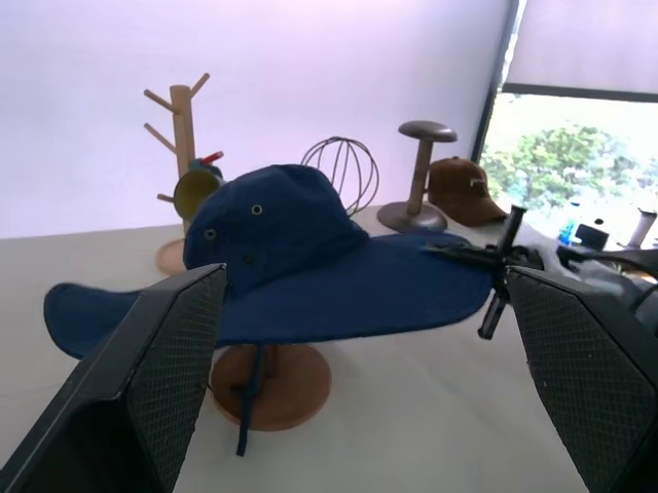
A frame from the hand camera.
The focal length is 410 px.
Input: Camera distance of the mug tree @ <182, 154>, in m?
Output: About 0.587 meters
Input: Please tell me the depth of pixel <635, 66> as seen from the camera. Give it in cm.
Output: About 100.6 centimeters
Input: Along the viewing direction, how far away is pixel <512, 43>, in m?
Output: About 0.902 meters
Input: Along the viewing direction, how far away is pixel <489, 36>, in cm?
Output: About 88.6 centimeters
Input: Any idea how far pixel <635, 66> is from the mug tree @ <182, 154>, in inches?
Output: About 44.1 inches
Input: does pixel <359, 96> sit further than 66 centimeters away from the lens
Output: Yes
